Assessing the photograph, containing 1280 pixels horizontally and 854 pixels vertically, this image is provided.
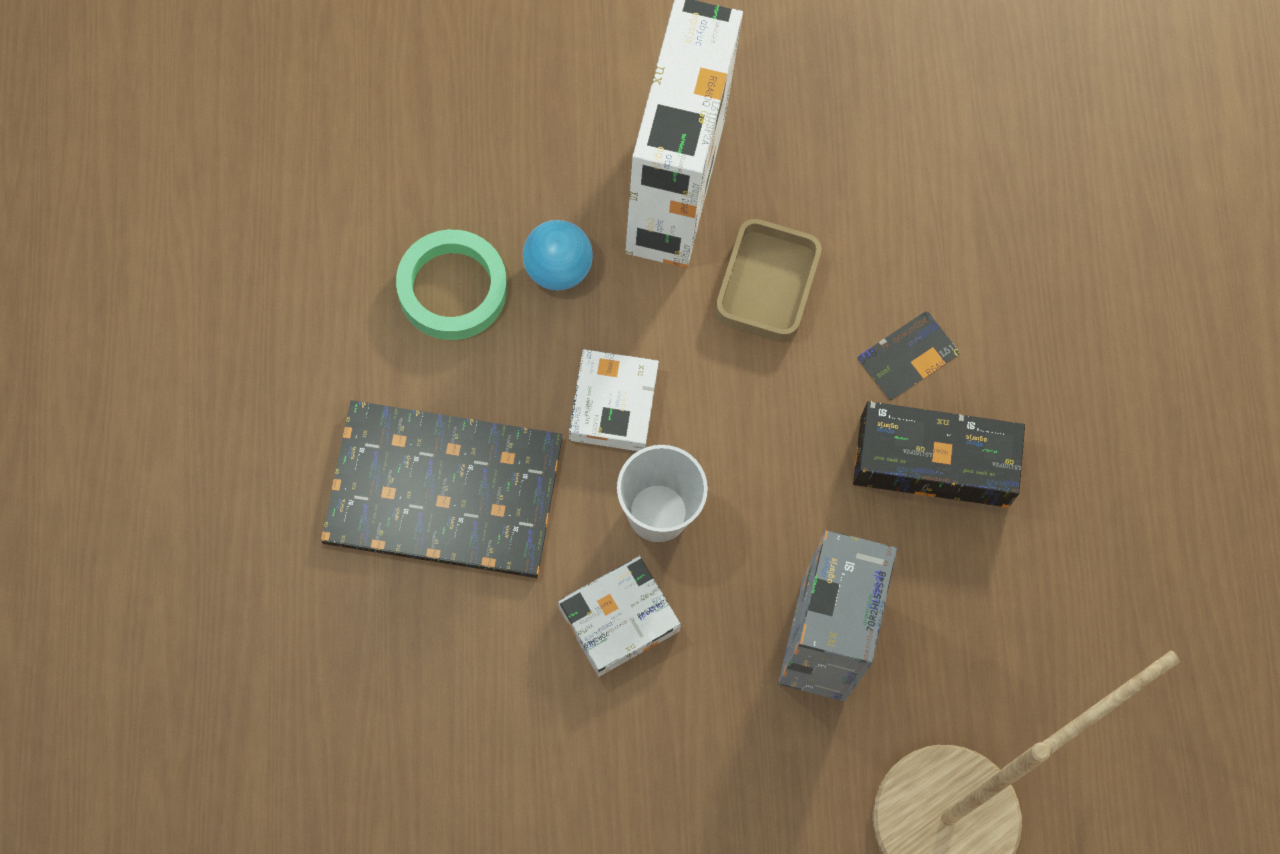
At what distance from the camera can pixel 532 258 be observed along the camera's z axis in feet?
6.32

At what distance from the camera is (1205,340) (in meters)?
1.98

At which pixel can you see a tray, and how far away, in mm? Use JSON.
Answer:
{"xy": [768, 280], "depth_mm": 1982}

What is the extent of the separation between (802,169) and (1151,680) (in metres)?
0.64

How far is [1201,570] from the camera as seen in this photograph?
1.91m

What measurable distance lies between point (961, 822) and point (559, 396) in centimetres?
54.0

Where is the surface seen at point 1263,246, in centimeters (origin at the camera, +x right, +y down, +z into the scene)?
(61.6, -17.8, 201.6)

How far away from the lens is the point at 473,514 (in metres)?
1.89

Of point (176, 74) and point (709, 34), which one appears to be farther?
point (176, 74)

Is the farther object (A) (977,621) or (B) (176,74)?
(B) (176,74)

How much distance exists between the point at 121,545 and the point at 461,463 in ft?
1.05

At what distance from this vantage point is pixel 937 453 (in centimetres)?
188.6

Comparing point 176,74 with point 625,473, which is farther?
point 176,74

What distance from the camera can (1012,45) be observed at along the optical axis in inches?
81.70

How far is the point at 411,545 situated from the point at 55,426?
357 mm

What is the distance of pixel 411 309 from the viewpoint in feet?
6.35

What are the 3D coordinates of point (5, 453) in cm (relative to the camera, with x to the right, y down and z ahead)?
(-59.1, 2.5, 190.3)

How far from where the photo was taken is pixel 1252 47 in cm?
208.5
